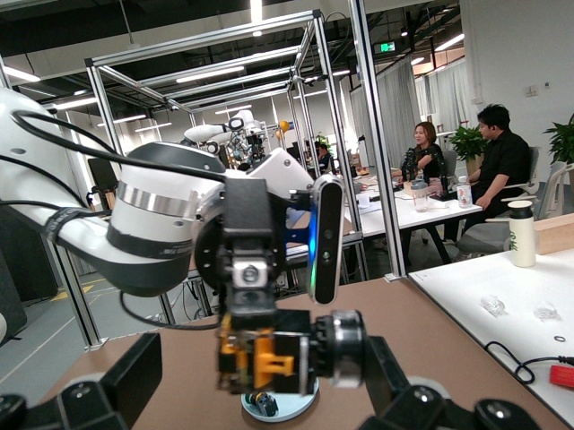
quick check: the spot at pixel 488,360 or the spot at pixel 444,288 closer to cam? -> spot at pixel 488,360
Compute the depth of the spot at pixel 122,263 in camera coordinates. (Unit: millimetres) -> 339
The spot at pixel 82,395 is how far from the camera? (Unit: millimetres) -> 104
Estimate the distance from the camera to the spot at pixel 468,360. (Unit: millimetres) -> 794
Determine the distance from the spot at pixel 401,274 to the spot at pixel 488,360. (Unit: millimetres) -> 524
Estimate the distance from the camera to the spot at pixel 401,274. (Unit: millimetres) -> 1293
Tell me the distance between the spot at pixel 331,262 and the spot at pixel 82,395. (Unit: millimetres) -> 183
Determine whether the spot at pixel 331,262 is positioned at a distance of less than 510 millimetres from the camera. -> yes
